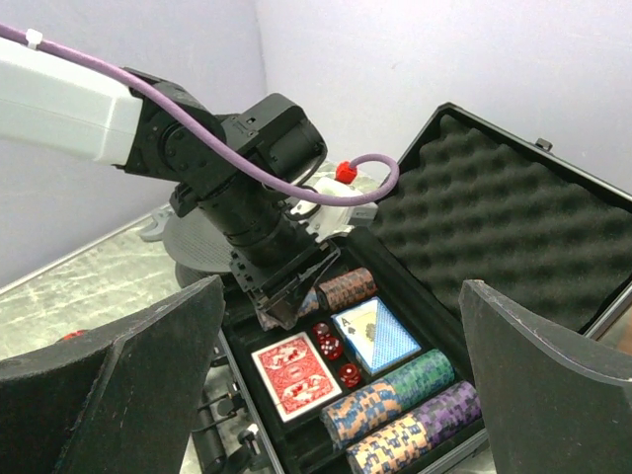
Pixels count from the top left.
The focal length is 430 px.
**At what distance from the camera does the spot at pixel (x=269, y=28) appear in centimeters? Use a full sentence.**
The spot at pixel (x=269, y=28) sits 80.6 cm from the camera.

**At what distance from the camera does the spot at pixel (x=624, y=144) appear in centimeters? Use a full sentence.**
The spot at pixel (x=624, y=144) sits 48.1 cm from the camera.

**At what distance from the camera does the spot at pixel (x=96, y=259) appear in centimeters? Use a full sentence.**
The spot at pixel (x=96, y=259) sits 67.2 cm from the camera.

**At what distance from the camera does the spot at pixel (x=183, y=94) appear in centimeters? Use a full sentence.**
The spot at pixel (x=183, y=94) sits 32.1 cm from the camera.

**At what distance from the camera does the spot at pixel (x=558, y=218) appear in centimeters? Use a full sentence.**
The spot at pixel (x=558, y=218) sits 42.1 cm from the camera.

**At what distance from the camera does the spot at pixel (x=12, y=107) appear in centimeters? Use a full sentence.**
The spot at pixel (x=12, y=107) sits 25.4 cm from the camera.

